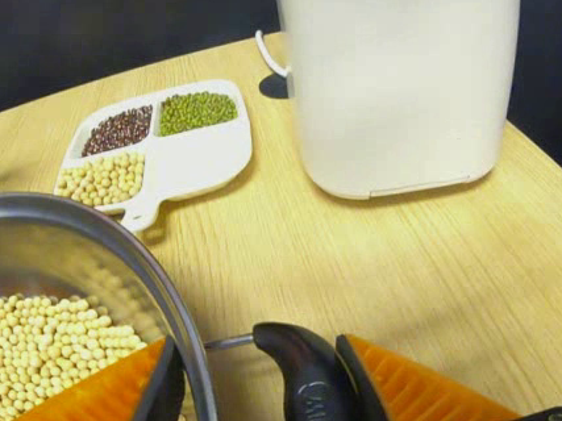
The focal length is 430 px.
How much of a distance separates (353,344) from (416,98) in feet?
0.414

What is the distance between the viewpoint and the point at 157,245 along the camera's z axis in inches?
9.81

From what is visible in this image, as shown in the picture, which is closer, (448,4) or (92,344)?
(448,4)

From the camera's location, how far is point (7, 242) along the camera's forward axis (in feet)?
0.646

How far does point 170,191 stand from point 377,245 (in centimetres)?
13.3

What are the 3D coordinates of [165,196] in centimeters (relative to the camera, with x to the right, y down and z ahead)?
(-7.3, -0.9, 25.9)

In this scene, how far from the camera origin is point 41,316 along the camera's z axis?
200 mm

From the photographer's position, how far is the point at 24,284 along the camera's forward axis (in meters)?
0.210

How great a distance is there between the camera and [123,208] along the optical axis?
0.257 metres

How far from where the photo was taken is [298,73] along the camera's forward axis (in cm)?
20.0

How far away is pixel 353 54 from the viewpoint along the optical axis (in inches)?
6.70

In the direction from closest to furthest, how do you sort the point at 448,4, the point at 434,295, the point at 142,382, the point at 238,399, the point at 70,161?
1. the point at 142,382
2. the point at 448,4
3. the point at 238,399
4. the point at 434,295
5. the point at 70,161

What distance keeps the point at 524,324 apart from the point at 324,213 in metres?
0.133

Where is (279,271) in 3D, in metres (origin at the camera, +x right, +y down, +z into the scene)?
(0.000, 0.037, 0.222)

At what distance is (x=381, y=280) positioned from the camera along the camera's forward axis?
0.680 ft

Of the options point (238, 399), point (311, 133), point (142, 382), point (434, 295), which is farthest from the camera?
point (311, 133)

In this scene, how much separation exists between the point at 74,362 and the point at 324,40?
8.28 inches

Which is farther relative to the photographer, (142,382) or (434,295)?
(434,295)

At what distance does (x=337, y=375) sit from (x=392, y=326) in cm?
7.8

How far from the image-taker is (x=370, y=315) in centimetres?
19.4

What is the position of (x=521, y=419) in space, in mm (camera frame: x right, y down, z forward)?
(57, 57, 76)

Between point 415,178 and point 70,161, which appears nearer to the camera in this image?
point 415,178

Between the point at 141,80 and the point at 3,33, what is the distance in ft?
0.820
